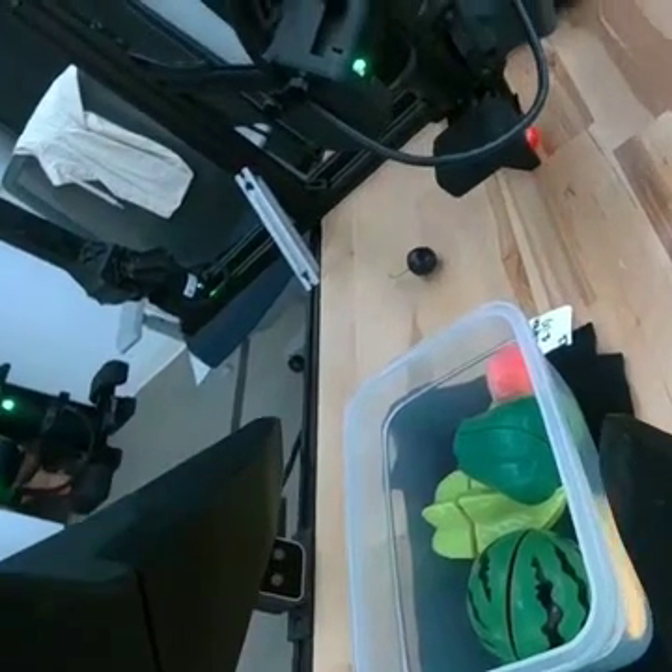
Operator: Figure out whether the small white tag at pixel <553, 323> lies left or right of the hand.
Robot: Right
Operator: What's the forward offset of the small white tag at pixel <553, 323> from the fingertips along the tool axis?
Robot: Roughly 26.4cm
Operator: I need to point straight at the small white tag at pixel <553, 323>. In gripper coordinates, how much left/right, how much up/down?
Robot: Right: 8.8cm, down: 7.0cm
